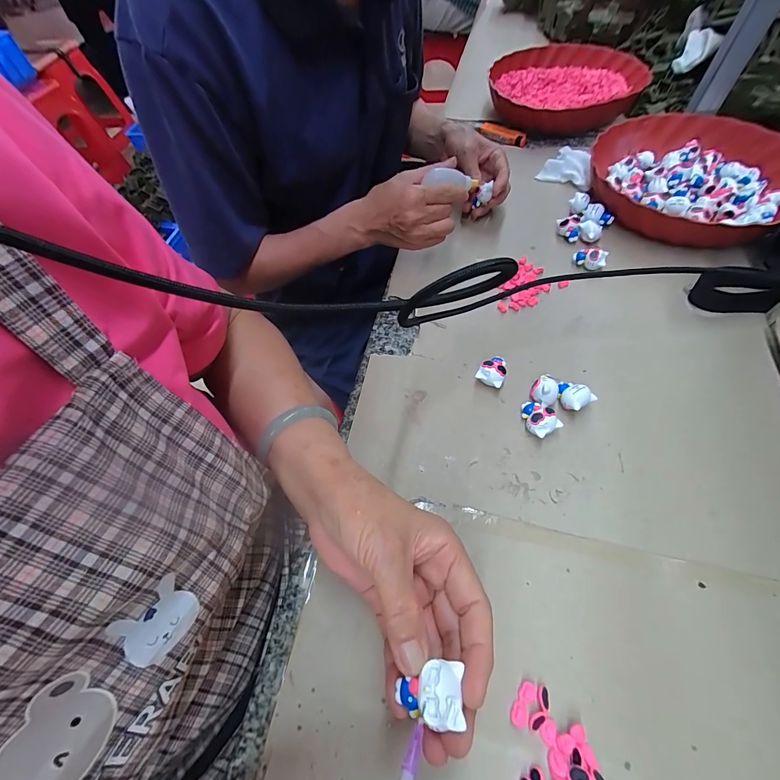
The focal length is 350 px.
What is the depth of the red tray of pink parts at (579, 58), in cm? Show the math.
Edge pixels: (487, 78), (651, 78)
Real size ~ 27.2 cm
Apparent size = 651 - 487 = 164 px
Distance from the camera = focal length * real size / apparent size = 350 * 27.2 / 164 = 58.0 cm
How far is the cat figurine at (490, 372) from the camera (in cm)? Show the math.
Edge pixels: (500, 357), (486, 385)
Real size ~ 3.0 cm
Apparent size = sqrt((500 - 486)**2 + (385 - 357)**2) = 31 px
Distance from the camera = focal length * real size / apparent size = 350 * 3.0 / 31 = 33.9 cm
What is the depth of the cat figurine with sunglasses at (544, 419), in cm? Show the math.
Edge pixels: (528, 400), (548, 434)
Real size ~ 3.5 cm
Apparent size = sqrt((548 - 528)**2 + (434 - 400)**2) = 39 px
Distance from the camera = focal length * real size / apparent size = 350 * 3.5 / 39 = 31.4 cm
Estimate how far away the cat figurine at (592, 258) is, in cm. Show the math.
Edge pixels: (572, 258), (606, 258)
Real size ~ 4.0 cm
Apparent size = 606 - 572 = 34 px
Distance from the camera = focal length * real size / apparent size = 350 * 4.0 / 34 = 41.2 cm
